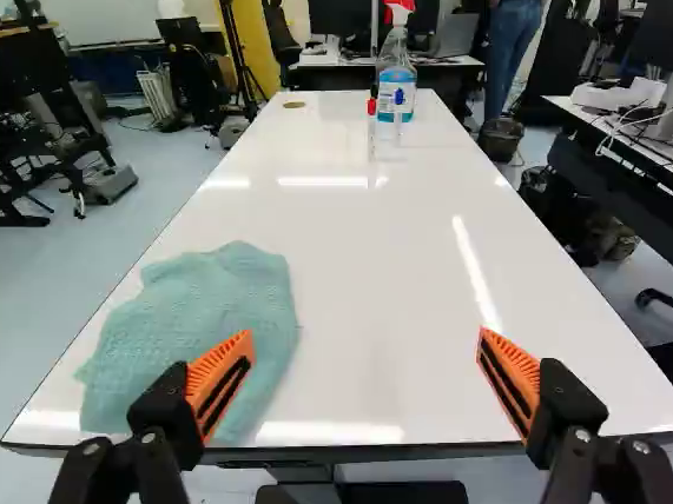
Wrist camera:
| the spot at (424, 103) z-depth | 986 millimetres |
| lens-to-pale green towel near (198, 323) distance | 254 millimetres |
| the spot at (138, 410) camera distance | 106 millimetres |
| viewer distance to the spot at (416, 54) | 1961 millimetres |
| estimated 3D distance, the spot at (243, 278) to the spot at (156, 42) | 4915 millimetres |
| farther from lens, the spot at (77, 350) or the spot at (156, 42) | The spot at (156, 42) |
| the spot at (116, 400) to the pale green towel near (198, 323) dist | 78 millimetres |
